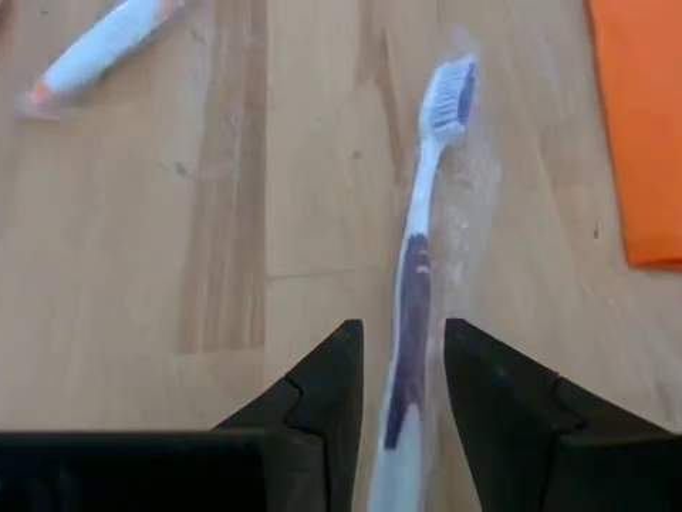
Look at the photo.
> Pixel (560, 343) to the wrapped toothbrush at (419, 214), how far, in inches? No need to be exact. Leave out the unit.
2
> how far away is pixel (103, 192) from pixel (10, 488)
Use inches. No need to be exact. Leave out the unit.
6
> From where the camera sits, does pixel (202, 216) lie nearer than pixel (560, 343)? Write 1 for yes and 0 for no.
0
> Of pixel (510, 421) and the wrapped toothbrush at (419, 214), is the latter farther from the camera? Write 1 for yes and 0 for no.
1
